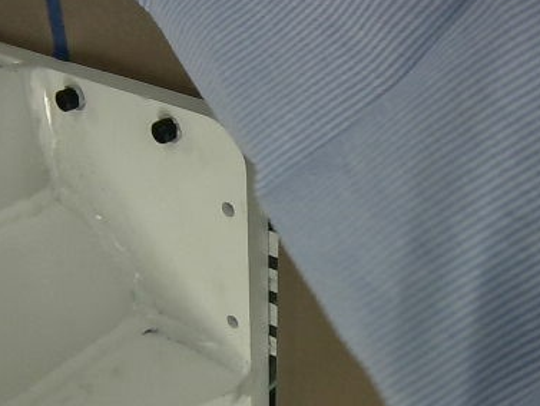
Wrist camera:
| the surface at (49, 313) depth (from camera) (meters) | 0.336 |
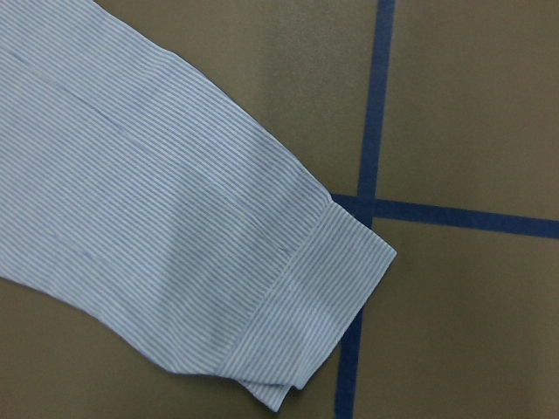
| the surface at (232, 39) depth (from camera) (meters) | 0.233 |
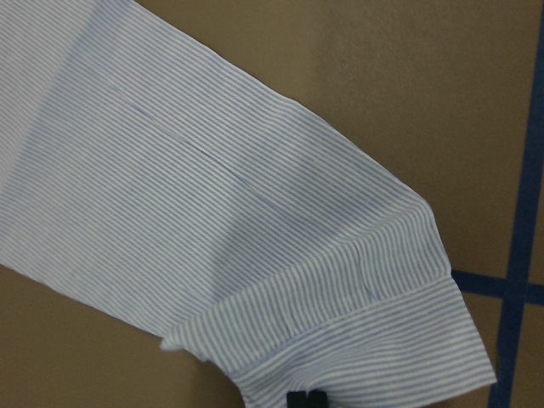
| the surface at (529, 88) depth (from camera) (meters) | 0.200 |
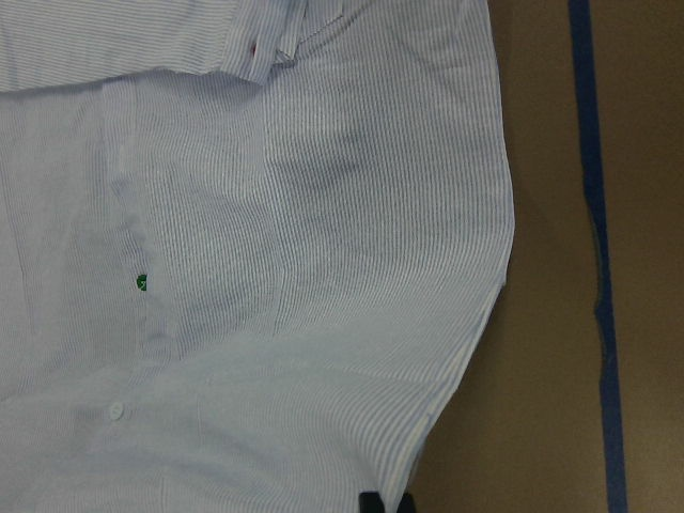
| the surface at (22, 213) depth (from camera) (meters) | 0.404 |
